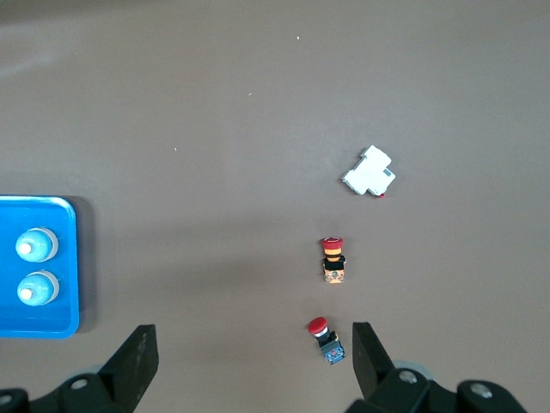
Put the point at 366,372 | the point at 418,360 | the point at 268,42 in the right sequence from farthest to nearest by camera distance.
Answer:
1. the point at 418,360
2. the point at 268,42
3. the point at 366,372

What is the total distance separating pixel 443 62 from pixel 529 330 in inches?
20.26

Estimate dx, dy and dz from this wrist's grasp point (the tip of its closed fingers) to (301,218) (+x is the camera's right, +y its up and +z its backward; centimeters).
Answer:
(5.5, 3.9, -44.4)

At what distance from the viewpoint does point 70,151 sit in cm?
61.3

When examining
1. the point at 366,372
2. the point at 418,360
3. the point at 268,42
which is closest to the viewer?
the point at 366,372

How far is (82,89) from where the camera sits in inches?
23.72

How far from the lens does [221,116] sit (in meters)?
0.60

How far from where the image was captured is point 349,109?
58.8cm

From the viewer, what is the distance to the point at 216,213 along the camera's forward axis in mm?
613

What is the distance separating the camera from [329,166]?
598 mm

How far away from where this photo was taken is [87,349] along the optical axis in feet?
2.12

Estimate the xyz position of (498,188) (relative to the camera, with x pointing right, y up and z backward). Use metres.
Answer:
(0.395, 0.035, -0.590)

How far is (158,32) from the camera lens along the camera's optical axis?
58.9 cm

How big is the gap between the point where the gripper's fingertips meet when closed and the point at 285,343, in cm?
50.7

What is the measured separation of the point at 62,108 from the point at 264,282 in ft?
1.61

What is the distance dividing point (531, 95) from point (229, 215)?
1.880ft

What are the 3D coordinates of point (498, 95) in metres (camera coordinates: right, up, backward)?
(0.387, 0.196, -0.576)

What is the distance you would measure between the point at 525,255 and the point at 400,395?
0.65 metres

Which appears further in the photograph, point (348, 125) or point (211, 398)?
point (211, 398)

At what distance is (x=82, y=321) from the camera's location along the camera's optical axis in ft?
2.11

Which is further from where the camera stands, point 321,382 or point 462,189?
point 321,382

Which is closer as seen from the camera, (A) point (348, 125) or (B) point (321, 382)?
(A) point (348, 125)

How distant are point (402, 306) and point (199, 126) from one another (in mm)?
498

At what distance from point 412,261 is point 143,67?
60.4 cm

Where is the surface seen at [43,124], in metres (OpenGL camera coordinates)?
(-0.433, 0.155, -0.610)

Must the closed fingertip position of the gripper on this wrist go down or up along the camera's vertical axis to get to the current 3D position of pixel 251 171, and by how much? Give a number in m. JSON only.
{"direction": "up", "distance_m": 0.125}

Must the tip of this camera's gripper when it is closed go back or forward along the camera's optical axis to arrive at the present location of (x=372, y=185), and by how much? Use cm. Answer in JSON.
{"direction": "forward", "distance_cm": 40.3}
